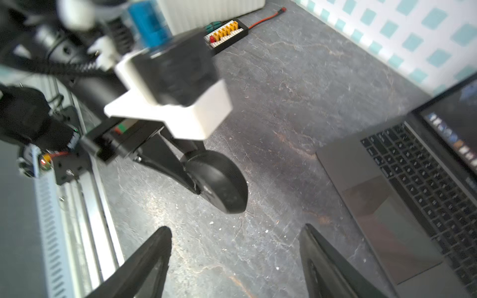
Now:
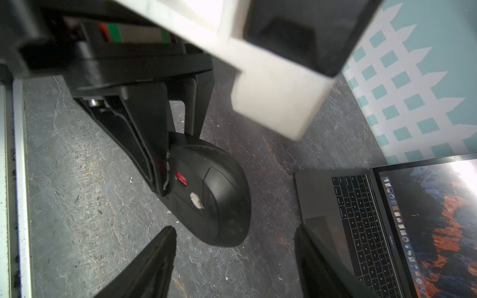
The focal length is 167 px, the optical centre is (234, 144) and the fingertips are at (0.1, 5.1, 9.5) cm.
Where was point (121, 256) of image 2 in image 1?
[186, 267]
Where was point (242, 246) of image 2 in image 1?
[283, 235]
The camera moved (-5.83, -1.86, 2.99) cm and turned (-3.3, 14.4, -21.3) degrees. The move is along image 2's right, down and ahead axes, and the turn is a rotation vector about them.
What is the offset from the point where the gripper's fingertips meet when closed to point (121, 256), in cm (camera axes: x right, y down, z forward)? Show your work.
Match in image 1: (186, 267)
Lens distortion: small, but non-square pixels can throw off triangulation
Depth ≈ 22.9 cm
Right of the camera ≈ -15.5 cm
Down from the camera ≈ 14.4 cm
From the fingertips = (right, down, depth) - fingertips = (-15.5, 14.4, 22.9) - (0.1, 5.1, 9.5) = (-15.6, 9.3, 13.4) cm
Is that point where the fingertips would close? no
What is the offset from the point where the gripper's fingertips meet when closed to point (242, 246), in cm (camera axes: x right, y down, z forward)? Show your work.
Match in image 1: (283, 235)
Lens distortion: small, but non-square pixels can throw off triangulation
Depth ≈ 27.9 cm
Right of the camera ≈ 1.3 cm
Down from the camera ≈ 15.9 cm
From the fingertips = (right, down, depth) - fingertips = (1.3, 15.9, 27.9) - (0.1, 5.1, 9.5) = (1.2, 10.8, 18.4) cm
Is that point where the fingertips would close? no
